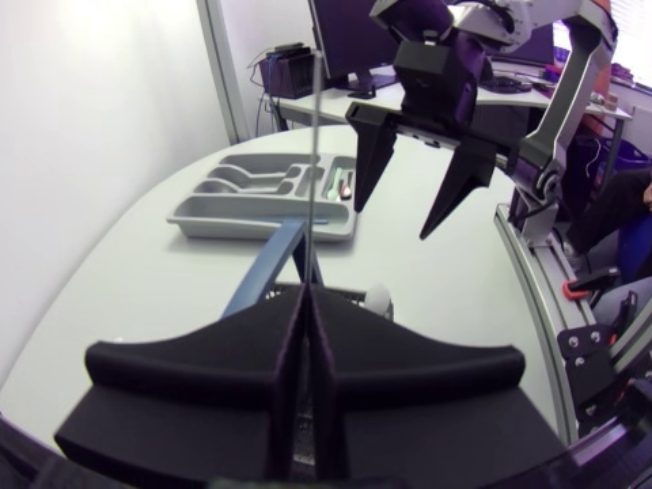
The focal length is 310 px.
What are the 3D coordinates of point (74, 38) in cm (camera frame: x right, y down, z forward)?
(-62.1, -50.1, 43.5)

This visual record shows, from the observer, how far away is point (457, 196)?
0.217 meters

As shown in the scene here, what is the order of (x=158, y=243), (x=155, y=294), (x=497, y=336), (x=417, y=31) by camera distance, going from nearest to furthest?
(x=417, y=31) → (x=497, y=336) → (x=155, y=294) → (x=158, y=243)

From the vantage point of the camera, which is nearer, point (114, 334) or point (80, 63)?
point (114, 334)

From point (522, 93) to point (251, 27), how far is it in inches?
62.47

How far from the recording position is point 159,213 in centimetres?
67.3

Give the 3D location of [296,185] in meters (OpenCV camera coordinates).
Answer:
(-0.057, -0.116, 0.595)

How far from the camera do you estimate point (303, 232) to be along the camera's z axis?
226mm

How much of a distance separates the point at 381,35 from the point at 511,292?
1313mm

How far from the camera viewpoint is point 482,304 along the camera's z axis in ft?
1.264

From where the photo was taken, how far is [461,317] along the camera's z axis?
14.87 inches

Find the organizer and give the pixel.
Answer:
(218, 215)

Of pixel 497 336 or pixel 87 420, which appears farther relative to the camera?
pixel 497 336

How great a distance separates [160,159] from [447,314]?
931 millimetres

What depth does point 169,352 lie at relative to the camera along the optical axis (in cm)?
4.5

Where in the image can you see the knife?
[313, 150]

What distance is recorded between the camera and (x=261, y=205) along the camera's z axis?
1.897ft

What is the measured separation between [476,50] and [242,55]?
155.5 cm

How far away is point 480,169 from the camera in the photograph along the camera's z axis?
0.212 metres
